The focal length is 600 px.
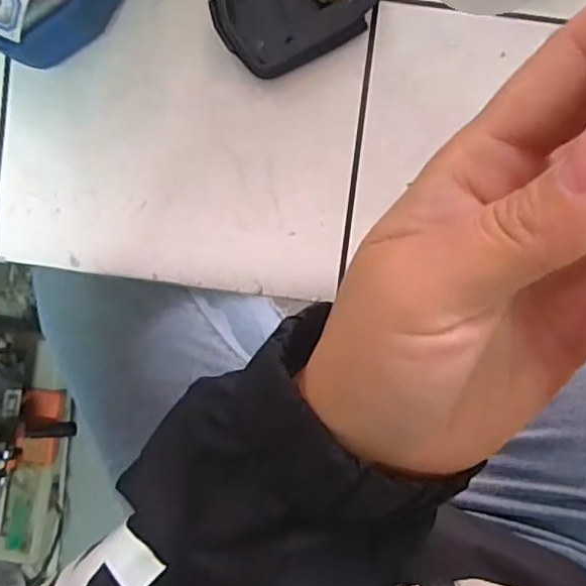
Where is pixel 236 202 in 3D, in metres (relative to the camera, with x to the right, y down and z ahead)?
(-0.016, -0.031, 0.213)

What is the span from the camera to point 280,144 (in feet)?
0.688

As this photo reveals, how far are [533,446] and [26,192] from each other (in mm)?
353

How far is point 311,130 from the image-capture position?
0.681ft

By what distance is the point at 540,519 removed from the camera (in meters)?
0.379

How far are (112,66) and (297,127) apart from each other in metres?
0.065

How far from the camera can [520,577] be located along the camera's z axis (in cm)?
29.0

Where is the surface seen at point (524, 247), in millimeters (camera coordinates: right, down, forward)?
(45, -9, 107)

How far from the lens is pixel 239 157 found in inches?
8.38

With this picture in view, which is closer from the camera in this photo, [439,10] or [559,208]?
[559,208]

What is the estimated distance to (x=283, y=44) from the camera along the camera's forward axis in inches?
7.91

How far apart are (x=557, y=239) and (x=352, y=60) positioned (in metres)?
0.123

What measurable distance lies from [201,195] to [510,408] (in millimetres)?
126

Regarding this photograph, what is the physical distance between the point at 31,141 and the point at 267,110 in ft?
0.267

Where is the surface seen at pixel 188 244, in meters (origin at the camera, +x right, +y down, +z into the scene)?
(-0.033, -0.016, 0.215)

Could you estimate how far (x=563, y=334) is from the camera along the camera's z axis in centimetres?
14.7

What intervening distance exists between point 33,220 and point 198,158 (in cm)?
6.0

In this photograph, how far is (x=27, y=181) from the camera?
225mm

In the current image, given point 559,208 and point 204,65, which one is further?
point 204,65

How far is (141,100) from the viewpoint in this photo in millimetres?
218

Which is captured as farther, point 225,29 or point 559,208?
point 225,29
